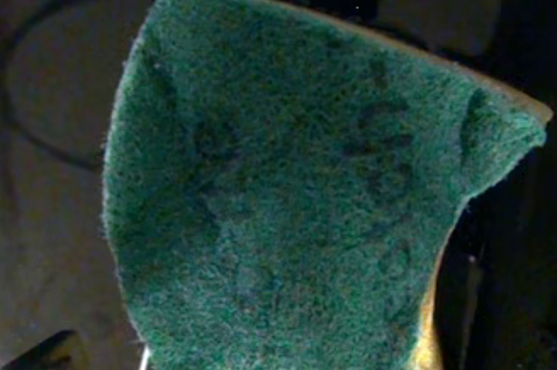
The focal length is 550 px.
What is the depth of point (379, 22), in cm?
10.8
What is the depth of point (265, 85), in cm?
9.2
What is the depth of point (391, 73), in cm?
9.0
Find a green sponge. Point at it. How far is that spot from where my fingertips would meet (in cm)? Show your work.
Where the fingertips would meet: pixel (308, 359), depth: about 9.5 cm
Green sponge: pixel (292, 231), depth: about 9.5 cm
Ahead = object depth - fingertip depth = 9.5 - 9.5 = 0.0 cm
Right of the fingertips: about -0.3 cm
Down from the fingertips: about -2.2 cm
Total distance = sqrt(ahead^2 + right^2 + down^2) = sqrt(0.0^2 + (-0.3)^2 + (-2.2)^2) = 2.2 cm
